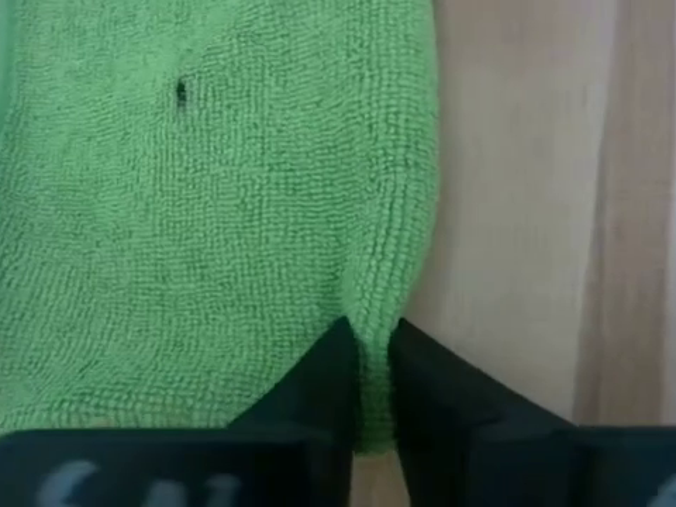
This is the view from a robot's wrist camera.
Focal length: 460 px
The spot at x=168, y=172 has a depth from the camera of 0.122m.
The 3D distance between the spot at x=168, y=26 and the spot at x=292, y=402 comes to 0.119m.
The camera's distance to the spot at x=449, y=151 comes out to 0.108m.
Measured from the camera, the spot at x=168, y=26 is 0.132m away.
The spot at x=165, y=78 and the spot at x=49, y=485 sit about 0.119m from each other.
